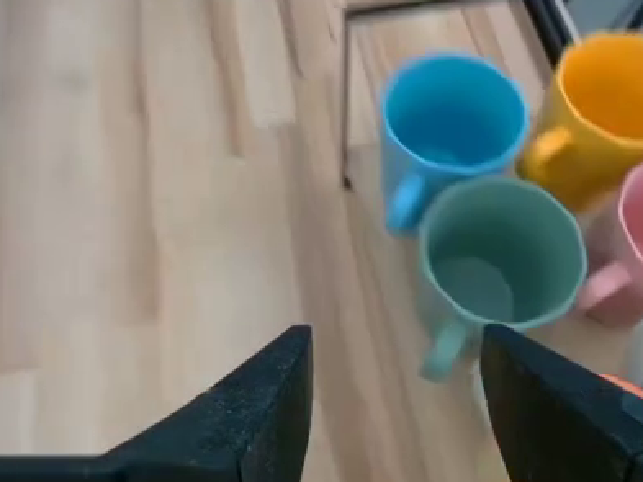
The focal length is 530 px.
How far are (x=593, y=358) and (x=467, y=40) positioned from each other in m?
0.332

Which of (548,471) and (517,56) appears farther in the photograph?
(517,56)

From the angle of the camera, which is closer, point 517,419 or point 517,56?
point 517,419

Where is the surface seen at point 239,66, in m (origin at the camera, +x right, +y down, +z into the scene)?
(-0.077, -0.167, 0.513)

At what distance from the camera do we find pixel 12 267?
0.434 m

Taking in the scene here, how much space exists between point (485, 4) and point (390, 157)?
317mm

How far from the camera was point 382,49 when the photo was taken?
1.693 ft

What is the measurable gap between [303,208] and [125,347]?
17.6 cm

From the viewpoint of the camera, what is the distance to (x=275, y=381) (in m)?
0.077

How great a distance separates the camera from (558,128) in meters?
0.321

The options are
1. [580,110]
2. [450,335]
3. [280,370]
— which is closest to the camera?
[280,370]

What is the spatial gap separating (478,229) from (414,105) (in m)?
0.092

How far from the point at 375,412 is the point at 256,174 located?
22.3cm

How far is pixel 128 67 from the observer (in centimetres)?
51.5

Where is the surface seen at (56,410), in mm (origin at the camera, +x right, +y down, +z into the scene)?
(-190, 123, 386)

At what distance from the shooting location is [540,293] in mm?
298

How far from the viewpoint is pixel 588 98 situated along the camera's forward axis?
353 mm

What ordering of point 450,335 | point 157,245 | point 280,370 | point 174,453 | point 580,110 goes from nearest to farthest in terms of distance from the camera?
1. point 174,453
2. point 280,370
3. point 450,335
4. point 580,110
5. point 157,245

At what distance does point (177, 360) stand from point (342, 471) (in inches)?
5.74

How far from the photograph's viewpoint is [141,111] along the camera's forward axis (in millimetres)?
493

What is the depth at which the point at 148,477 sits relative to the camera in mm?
38

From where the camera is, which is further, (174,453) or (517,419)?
(517,419)

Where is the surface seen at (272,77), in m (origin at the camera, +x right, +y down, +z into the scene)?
(-0.045, -0.154, 0.505)
